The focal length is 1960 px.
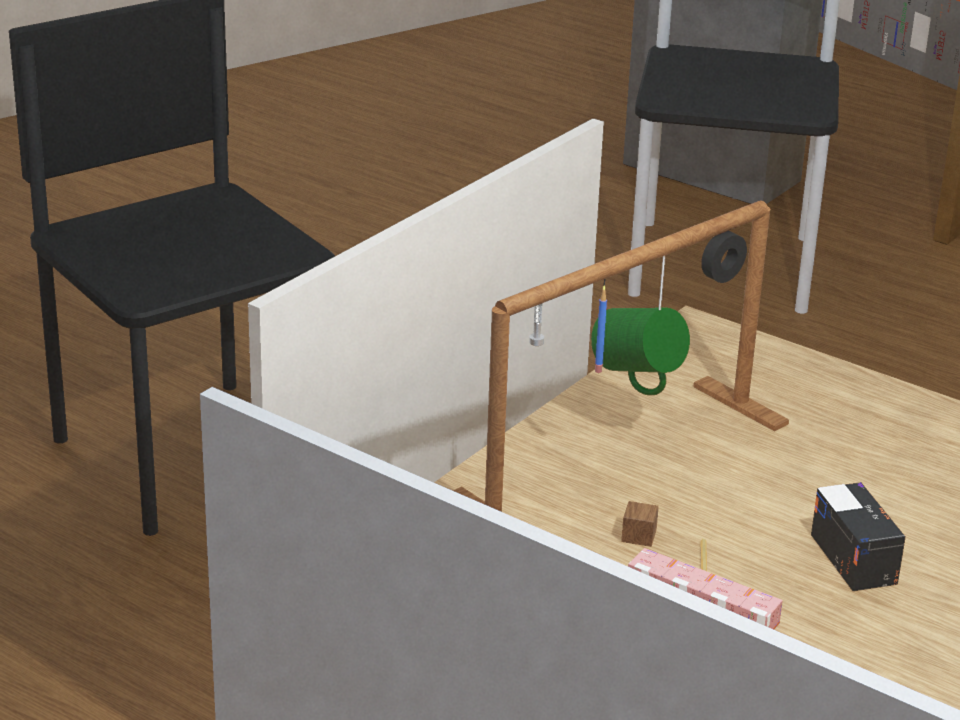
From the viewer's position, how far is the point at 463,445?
3063mm

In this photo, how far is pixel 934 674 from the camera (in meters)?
2.328

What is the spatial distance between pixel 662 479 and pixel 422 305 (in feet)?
1.447

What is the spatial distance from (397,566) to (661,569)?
45.4 centimetres

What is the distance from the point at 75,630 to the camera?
3.337 metres

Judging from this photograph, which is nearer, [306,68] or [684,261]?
[684,261]

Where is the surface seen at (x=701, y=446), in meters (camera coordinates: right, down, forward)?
(0.312, 0.122, 2.759)

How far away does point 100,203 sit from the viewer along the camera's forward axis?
481.6 centimetres

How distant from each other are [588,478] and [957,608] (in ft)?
1.728

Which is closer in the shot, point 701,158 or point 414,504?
point 414,504

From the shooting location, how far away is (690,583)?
2411mm

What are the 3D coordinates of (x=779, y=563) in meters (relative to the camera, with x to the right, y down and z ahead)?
(0.385, 0.262, 2.517)

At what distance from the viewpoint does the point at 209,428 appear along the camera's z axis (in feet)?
7.260

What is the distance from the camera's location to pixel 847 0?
5.906 metres

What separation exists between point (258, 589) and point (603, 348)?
2.148 feet

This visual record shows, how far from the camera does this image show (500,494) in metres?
2.547

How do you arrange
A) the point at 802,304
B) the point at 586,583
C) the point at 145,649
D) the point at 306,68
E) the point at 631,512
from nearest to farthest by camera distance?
1. the point at 586,583
2. the point at 631,512
3. the point at 145,649
4. the point at 802,304
5. the point at 306,68
